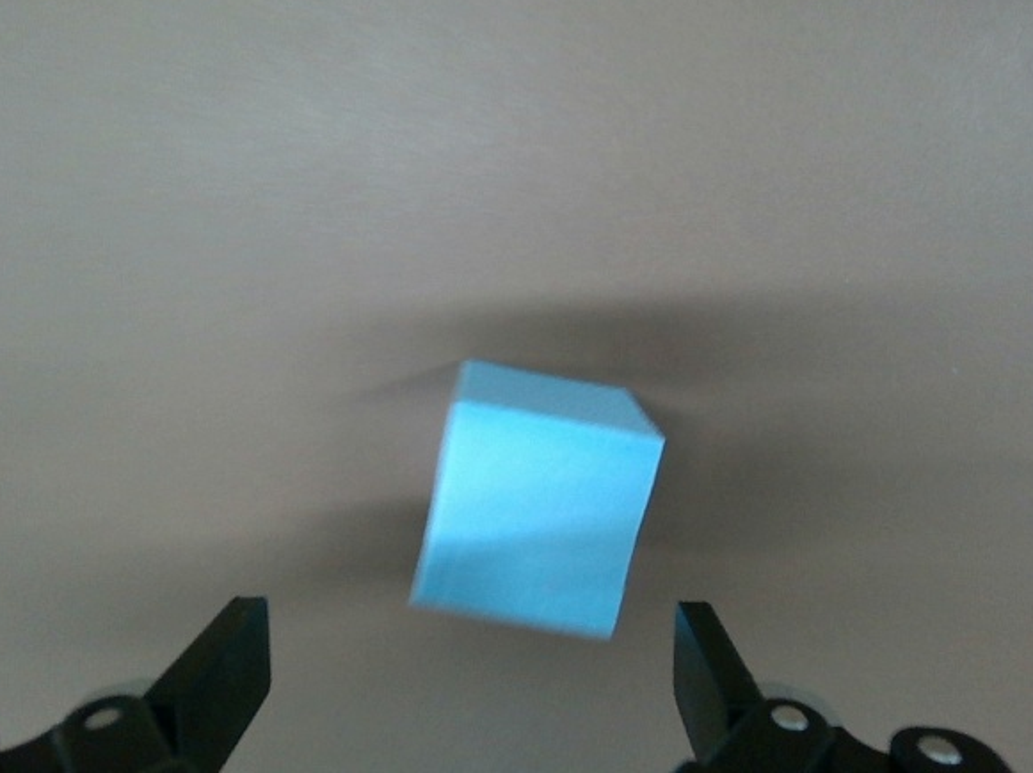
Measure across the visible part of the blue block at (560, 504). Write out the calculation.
Physical span ≈ 5.4 cm
Edge pixels: (438, 480), (640, 521)
Span in the image = √((640 − 438)² + (521 − 480)²) = 206 px
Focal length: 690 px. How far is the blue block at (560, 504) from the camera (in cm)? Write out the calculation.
Distance = focal length × physical span / span in the image = 690 × 5.4 / 206 = 18.1 cm
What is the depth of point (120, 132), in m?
0.21
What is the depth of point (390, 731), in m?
0.26
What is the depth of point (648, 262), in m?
0.23
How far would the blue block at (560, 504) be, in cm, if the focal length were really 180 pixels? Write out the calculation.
Distance = focal length × physical span / span in the image = 180 × 5.4 / 206 = 4.7 cm
